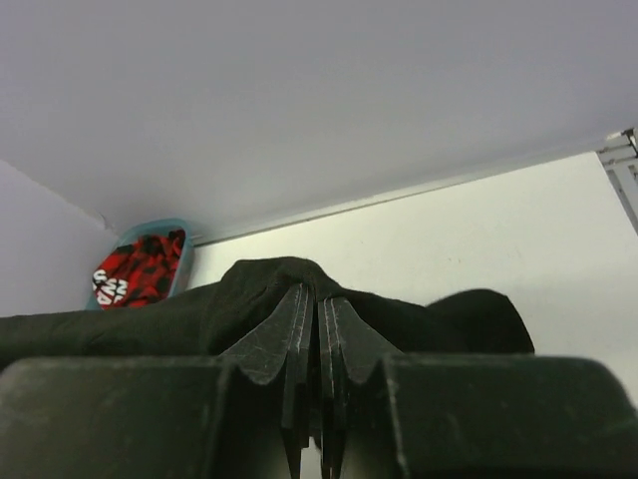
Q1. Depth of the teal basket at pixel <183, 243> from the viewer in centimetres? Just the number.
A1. 95.5

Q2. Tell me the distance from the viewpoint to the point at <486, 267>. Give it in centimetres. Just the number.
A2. 66.2

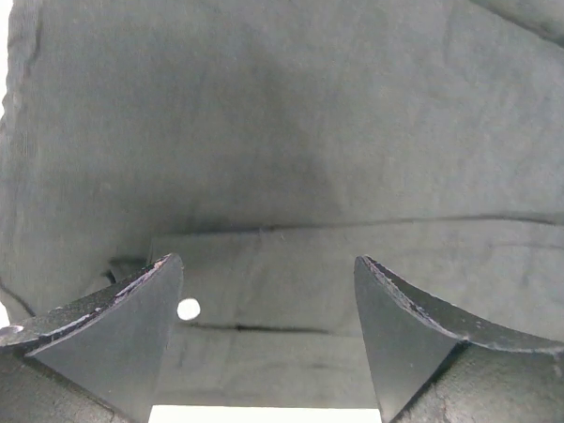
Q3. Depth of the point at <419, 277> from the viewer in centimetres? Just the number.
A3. 24.6

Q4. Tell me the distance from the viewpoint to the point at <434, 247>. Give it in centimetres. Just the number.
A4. 23.8

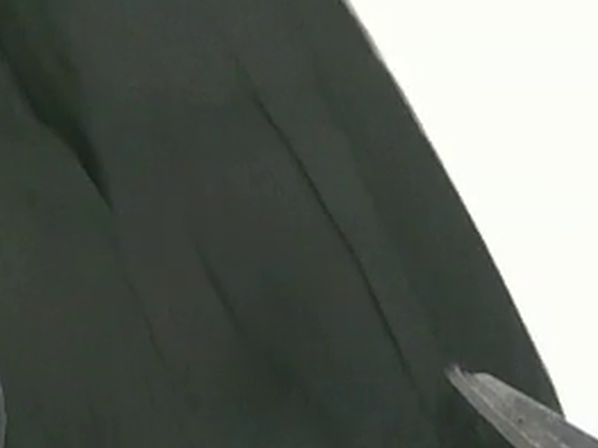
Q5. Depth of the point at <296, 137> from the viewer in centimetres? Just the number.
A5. 28.9

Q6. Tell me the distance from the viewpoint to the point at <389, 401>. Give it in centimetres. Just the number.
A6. 30.9

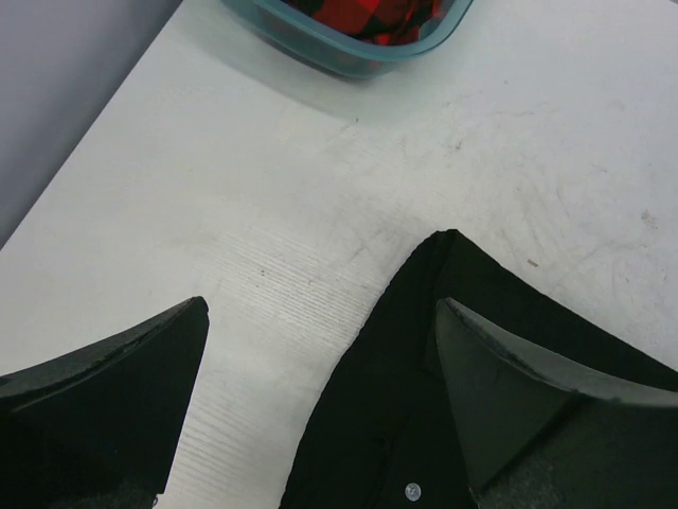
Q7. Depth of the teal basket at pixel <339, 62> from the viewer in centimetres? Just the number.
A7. 34.8

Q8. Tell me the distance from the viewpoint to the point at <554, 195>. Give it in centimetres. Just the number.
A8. 38.2

